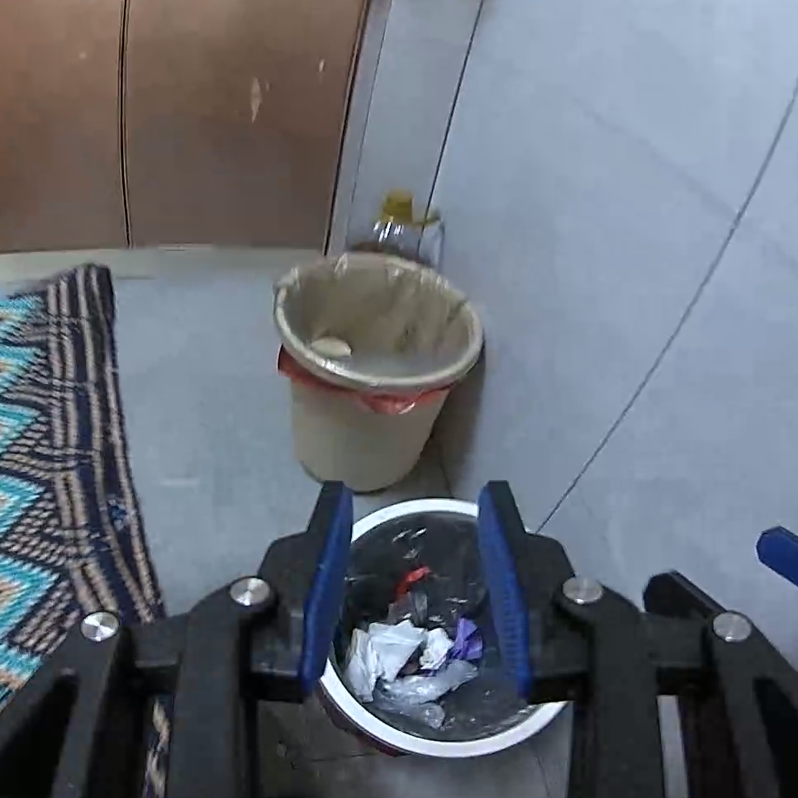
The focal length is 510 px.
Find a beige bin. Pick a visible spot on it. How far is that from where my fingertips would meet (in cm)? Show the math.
Where the fingertips would meet: at (414, 493), depth ≈ 13.1 cm
Beige bin: at (379, 337), depth ≈ 81.3 cm
Ahead = object depth - fingertip depth = 81.3 - 13.1 = 68.2 cm
Right of the fingertips ≈ -5.7 cm
Down from the fingertips ≈ -7.4 cm
Total distance = √(ahead² + right² + down²) = √(68.2² + (-5.7)² + (-7.4)²) = 68.8 cm
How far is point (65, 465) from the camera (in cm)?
19.5
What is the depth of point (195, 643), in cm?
6.2
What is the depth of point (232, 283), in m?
1.086
